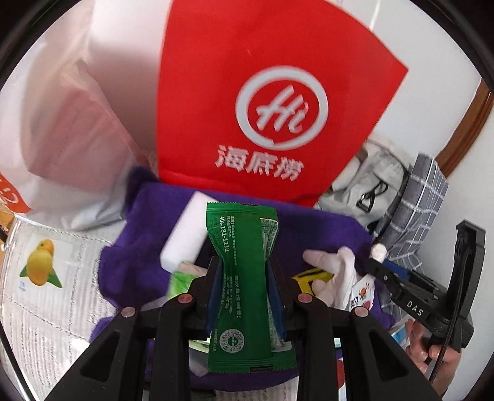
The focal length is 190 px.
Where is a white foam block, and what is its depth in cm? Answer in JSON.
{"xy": [185, 234], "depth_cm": 16.4}
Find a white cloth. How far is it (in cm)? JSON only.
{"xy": [333, 265], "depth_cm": 19.6}
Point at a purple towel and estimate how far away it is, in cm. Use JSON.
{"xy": [148, 216], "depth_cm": 19.1}
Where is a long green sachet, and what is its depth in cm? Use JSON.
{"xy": [241, 247], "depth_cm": 12.4}
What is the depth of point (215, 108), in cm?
14.4
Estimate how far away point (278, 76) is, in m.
0.12
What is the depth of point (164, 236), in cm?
20.2
